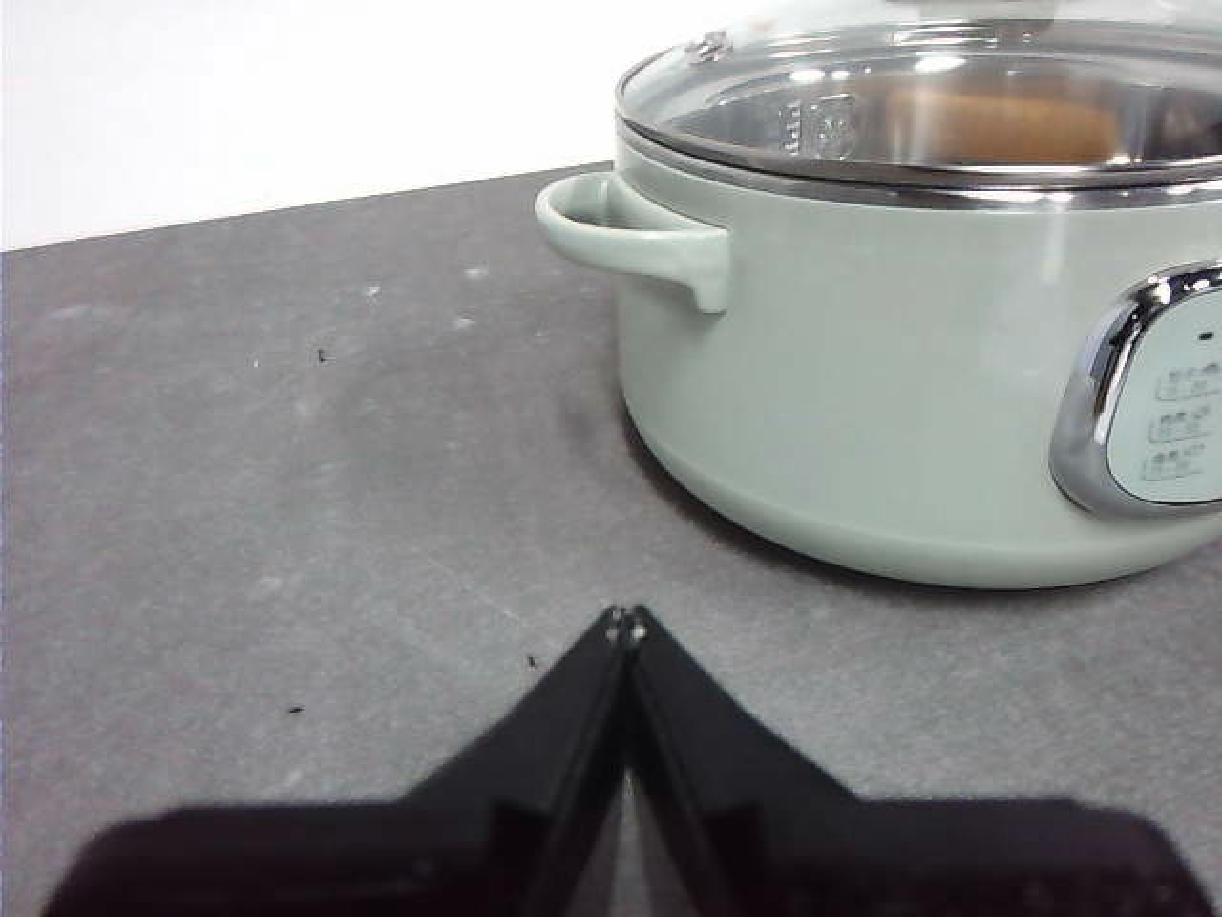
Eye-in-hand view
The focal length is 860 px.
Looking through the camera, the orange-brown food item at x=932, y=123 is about 14.6 in away.
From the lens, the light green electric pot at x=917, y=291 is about 8.4 in away.
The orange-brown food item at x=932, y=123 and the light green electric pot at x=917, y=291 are 7.7 in apart.
